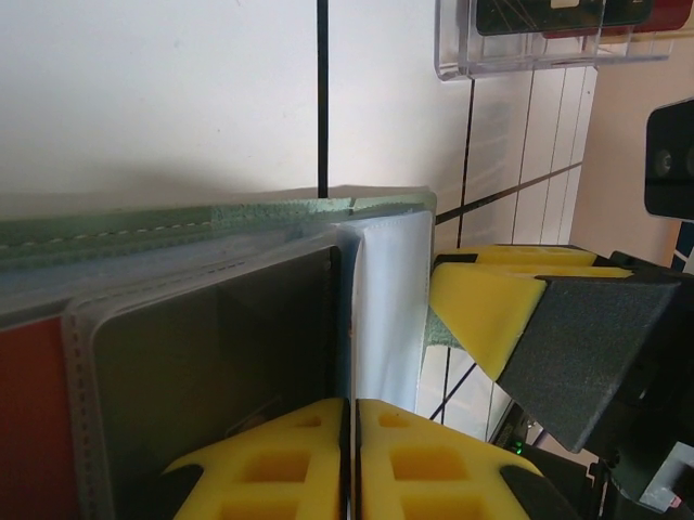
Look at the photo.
Find the depth of the red credit card @ (33,424). In cm, please. Round it. Leave out the unit. 5
What distance is the white sleeve @ (385,304) from the camera at in cm? Round it. Leave out the unit. 12
What depth would a depth sensor at the camera report for the dark grey credit card @ (218,369) in cm? Round it. Leave out the unit. 8
I want to know how far pixel (529,351) is from the camera. In cm, please. Round it. Leave out the unit. 13
Distance, the dark grey credit card @ (218,369) to pixel (193,332) in cm? Round it. Leave out the unit. 1
Is the camera more than 5 cm away from pixel (193,332)? yes
